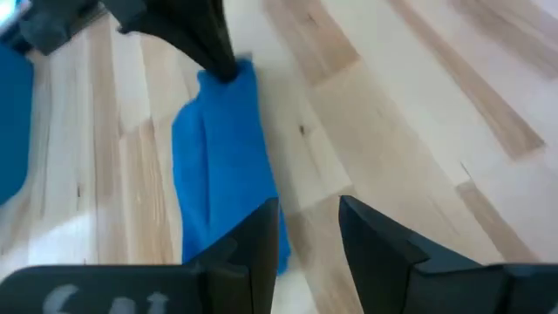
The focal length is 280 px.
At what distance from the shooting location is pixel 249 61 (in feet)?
0.691

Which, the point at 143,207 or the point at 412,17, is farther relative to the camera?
the point at 143,207

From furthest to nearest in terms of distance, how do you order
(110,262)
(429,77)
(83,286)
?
(110,262), (429,77), (83,286)

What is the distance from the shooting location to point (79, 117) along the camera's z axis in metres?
0.319

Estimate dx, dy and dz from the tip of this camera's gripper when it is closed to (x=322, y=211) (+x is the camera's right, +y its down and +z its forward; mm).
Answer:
(13, 11, 54)

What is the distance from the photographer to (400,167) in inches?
6.01

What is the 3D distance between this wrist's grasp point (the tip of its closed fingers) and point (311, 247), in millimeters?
58

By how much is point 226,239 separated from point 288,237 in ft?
0.330

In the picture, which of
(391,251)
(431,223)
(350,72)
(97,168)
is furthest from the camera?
(97,168)

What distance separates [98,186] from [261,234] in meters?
0.252

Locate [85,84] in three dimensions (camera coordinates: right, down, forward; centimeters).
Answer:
(-23.9, -9.2, 33.9)

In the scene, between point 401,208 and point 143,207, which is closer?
point 401,208

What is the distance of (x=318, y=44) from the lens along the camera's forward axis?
0.204m

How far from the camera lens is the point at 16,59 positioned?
39.7 centimetres

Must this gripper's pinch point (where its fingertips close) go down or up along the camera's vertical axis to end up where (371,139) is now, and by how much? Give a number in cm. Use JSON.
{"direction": "up", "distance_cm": 3.1}

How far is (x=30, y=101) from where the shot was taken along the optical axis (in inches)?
15.14

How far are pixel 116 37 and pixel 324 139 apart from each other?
0.316 meters

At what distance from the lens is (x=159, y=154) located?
23.9cm

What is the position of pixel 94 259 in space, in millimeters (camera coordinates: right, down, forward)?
(-155, 83, 232)

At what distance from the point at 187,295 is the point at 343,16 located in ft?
0.702

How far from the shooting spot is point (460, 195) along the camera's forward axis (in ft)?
0.447

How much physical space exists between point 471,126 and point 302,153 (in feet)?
0.306

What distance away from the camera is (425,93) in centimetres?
16.0

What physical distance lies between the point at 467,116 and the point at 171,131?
21.5 cm

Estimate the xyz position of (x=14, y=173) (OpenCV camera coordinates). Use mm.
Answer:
(-301, 15, 315)

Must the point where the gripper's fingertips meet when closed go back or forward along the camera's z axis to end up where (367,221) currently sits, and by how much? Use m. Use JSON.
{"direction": "back", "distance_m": 0.029}

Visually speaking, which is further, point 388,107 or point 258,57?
point 258,57
